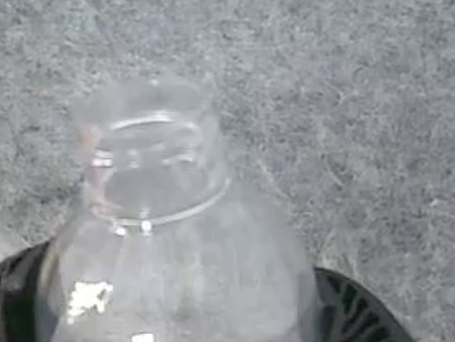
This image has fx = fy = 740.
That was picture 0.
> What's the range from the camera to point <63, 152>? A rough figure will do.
26 cm
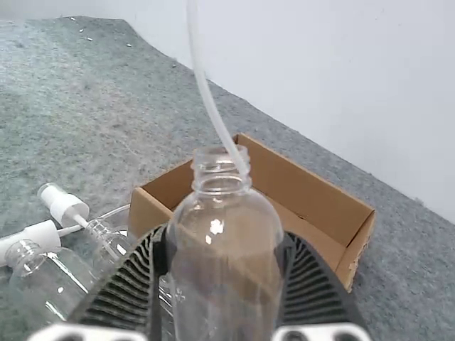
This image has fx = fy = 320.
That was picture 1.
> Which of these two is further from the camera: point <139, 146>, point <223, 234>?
Point <139, 146>
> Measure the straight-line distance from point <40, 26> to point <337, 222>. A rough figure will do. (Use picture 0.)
13 cm
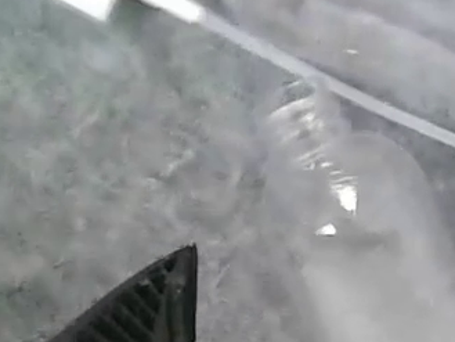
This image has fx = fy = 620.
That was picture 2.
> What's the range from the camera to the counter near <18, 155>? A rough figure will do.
17 cm
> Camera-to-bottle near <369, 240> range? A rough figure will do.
18 cm
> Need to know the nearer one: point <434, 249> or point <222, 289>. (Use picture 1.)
Point <222, 289>
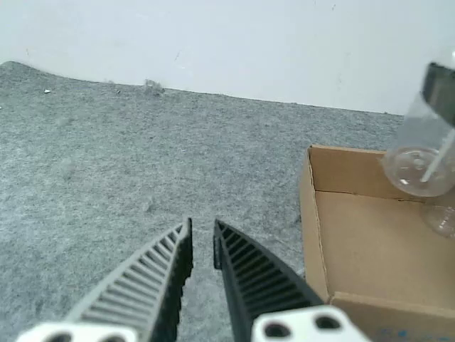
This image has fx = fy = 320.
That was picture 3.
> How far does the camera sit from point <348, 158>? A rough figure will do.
30 cm
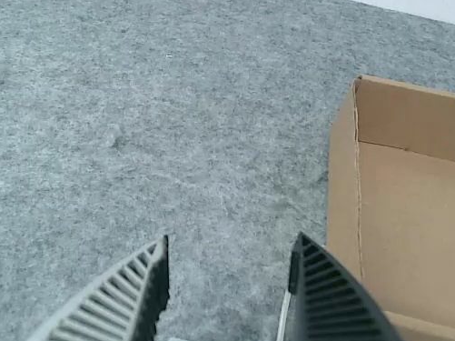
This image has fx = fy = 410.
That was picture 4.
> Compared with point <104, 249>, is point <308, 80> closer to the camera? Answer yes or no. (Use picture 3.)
No
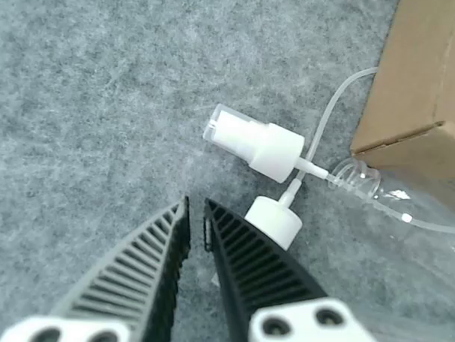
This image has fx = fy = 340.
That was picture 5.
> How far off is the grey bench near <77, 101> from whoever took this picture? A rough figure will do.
15 cm
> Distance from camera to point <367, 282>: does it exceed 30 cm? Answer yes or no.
No
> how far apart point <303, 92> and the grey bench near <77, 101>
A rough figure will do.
11 cm
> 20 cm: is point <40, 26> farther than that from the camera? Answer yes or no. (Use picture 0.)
Yes
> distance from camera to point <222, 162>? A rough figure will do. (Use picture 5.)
15 cm
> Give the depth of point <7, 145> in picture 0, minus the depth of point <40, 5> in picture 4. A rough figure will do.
-16 cm
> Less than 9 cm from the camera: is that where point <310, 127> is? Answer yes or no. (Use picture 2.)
No
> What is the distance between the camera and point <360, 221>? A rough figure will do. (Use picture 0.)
24 cm
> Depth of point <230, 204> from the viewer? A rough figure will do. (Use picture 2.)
18 cm
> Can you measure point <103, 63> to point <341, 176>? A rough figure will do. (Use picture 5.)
12 cm
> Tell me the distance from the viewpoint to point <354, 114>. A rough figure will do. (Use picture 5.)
18 cm
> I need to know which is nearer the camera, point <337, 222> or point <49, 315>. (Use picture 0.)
Point <49, 315>
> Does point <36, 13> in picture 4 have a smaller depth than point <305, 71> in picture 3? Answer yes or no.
Yes
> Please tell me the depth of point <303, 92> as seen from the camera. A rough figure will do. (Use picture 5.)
17 cm
